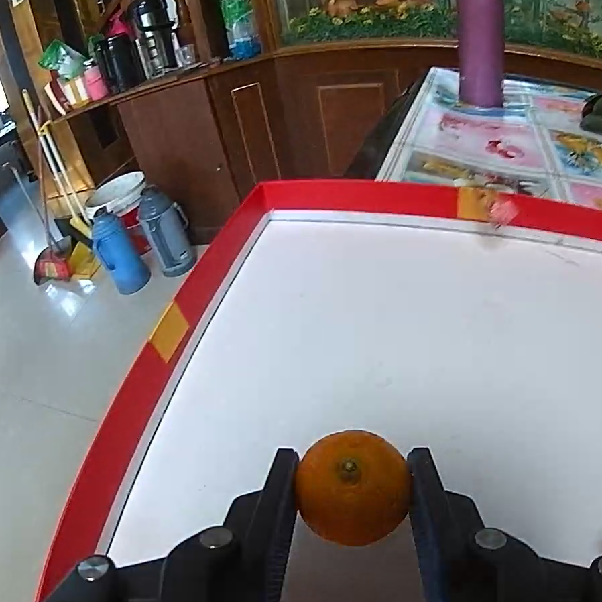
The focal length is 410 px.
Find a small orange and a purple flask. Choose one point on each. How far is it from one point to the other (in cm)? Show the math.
Small orange: pixel (352, 480), depth ≈ 9.9 cm
Purple flask: pixel (478, 87), depth ≈ 42.9 cm
Gap across the image ≈ 41.4 cm
Depth gap = 42.9 − 9.9 = 33.0 cm
Straight-line distance = √(gap across the image² + depth gap²) = √(41.4² + 33.0²) = 52.9 cm
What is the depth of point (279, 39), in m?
1.075
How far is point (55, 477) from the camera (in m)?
0.971
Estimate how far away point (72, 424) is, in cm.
109.2
